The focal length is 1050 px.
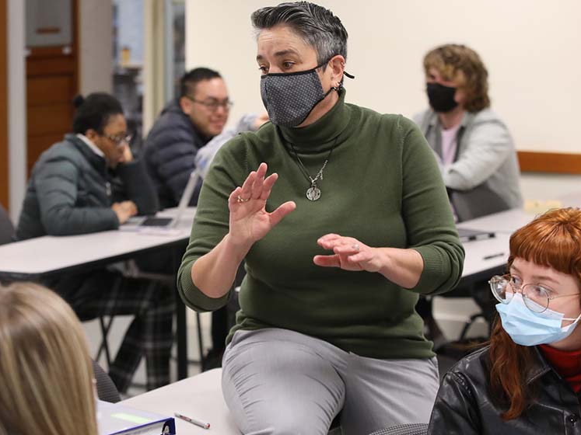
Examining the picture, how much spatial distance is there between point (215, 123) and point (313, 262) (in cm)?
230

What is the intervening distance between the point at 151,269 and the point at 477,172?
1.43m

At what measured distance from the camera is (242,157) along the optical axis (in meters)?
2.29

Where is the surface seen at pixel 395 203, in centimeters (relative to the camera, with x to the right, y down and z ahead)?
(22, -3, 225)

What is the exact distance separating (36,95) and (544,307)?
6023mm

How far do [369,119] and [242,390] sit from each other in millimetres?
655

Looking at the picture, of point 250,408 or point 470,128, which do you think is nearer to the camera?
point 250,408

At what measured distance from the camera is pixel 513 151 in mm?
4590

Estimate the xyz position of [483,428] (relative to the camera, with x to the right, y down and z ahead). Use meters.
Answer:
(0.33, 0.36, 1.80)

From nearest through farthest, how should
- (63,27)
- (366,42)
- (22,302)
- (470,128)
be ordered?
(22,302), (366,42), (470,128), (63,27)

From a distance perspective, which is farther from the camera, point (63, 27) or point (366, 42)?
point (63, 27)

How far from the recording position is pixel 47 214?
3.87 metres

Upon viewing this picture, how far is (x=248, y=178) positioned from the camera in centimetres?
202

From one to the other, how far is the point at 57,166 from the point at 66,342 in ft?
9.43

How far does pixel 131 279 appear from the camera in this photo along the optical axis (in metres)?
4.10

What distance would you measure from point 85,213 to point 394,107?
1.22 metres

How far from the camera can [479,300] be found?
450 centimetres

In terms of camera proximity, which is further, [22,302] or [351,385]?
[351,385]

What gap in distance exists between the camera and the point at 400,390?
2.21 meters

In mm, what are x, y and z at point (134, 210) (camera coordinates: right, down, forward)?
(-631, -30, 4207)

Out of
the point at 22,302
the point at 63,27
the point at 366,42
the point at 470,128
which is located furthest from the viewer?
the point at 63,27

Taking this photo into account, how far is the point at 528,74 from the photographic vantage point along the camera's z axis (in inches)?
203

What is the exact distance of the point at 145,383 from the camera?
179 inches
